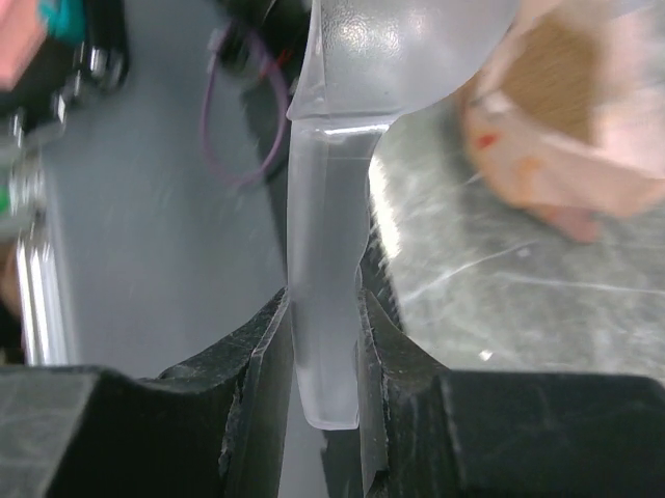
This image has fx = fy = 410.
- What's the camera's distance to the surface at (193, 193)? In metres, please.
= 0.534
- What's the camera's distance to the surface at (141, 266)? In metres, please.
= 0.556
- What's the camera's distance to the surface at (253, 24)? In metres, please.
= 0.441
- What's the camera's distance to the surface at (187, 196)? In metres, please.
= 0.537
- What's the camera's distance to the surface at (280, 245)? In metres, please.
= 0.483
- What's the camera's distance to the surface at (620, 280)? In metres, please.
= 0.365
